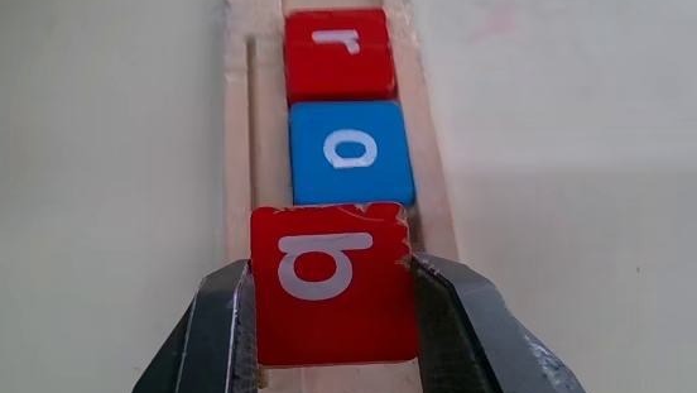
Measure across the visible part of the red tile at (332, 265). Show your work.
Physical size ≈ 3.2 cm
Endpoints: (330, 206), (337, 362)
Apparent size = √((337 − 330)² + (362 − 206)²) = 156 px
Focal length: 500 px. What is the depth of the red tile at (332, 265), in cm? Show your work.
Distance from the camera = focal length × physical size / apparent size = 500 × 3.2 / 156 = 10.3 cm
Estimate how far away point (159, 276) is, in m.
0.133
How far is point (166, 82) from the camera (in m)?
0.159
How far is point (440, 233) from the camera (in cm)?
13.3
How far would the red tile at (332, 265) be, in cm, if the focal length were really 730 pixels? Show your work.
Distance from the camera = focal length × physical size / apparent size = 730 × 3.2 / 156 = 15.0 cm
